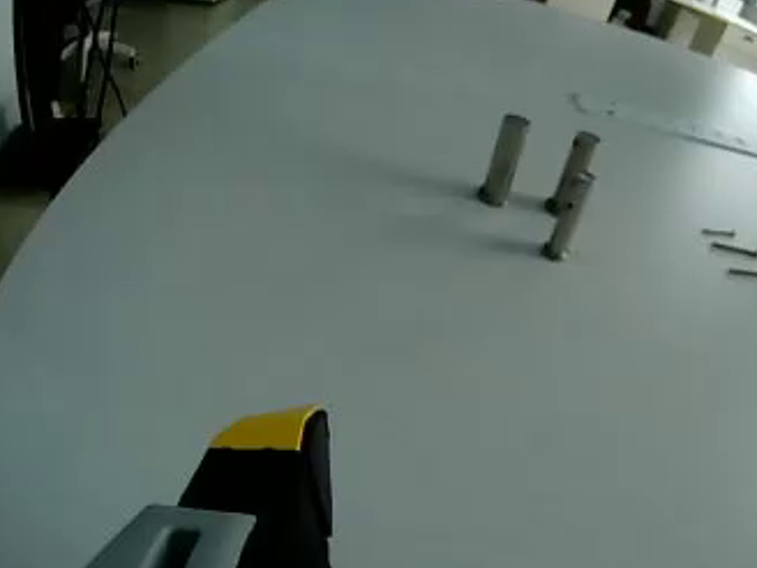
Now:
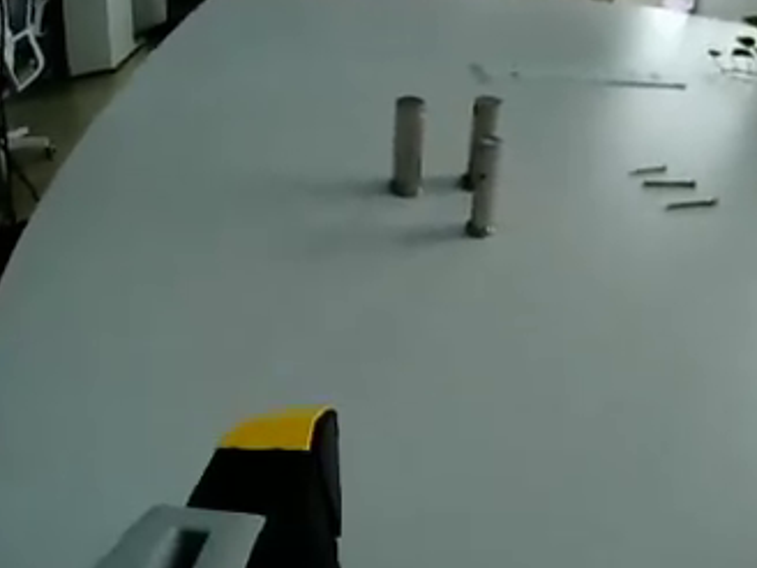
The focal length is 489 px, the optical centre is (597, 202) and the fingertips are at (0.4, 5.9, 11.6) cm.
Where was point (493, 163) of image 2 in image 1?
[582, 197]
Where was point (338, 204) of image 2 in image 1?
[420, 200]
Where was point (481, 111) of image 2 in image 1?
[580, 146]
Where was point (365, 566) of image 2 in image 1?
[368, 559]
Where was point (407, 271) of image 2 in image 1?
[471, 281]
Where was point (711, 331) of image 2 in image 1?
[749, 397]
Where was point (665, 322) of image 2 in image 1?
[709, 379]
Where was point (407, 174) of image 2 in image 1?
[497, 185]
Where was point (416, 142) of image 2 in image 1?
[514, 158]
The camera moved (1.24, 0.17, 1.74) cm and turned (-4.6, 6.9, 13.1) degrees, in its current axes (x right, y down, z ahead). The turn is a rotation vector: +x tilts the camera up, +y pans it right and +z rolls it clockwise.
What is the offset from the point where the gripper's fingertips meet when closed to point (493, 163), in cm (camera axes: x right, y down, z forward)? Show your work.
In image 1: (582, 197)
Lens distortion: too large to triangulate
Estimated depth ≈ 28.6 cm
Right of the camera = (x - centre x) * depth / focal length = (493 - 597) * 28.6 / 489 = -6.1 cm
Down from the camera = (y - centre y) * depth / focal length = (163 - 202) * 28.6 / 489 = -2.3 cm
Offset = (right, down, depth) - fingertips = (-6.1, -2.3, 28.6) - (0.4, 5.9, 11.6) = (-6.5, -8.2, 17.0) cm
Is that point where the fingertips would close? no
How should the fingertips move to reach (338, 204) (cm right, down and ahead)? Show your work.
In image 1: (420, 200)
Lens distortion: too large to triangulate
Estimated depth ≈ 29.1 cm
Right of the camera ≈ -17.2 cm
Down from the camera ≈ 0.1 cm
Offset = (right, down, depth) - fingertips = (-17.2, 0.1, 29.1) - (0.4, 5.9, 11.6) = (-17.6, -5.8, 17.5) cm
Is that point where the fingertips would close? no
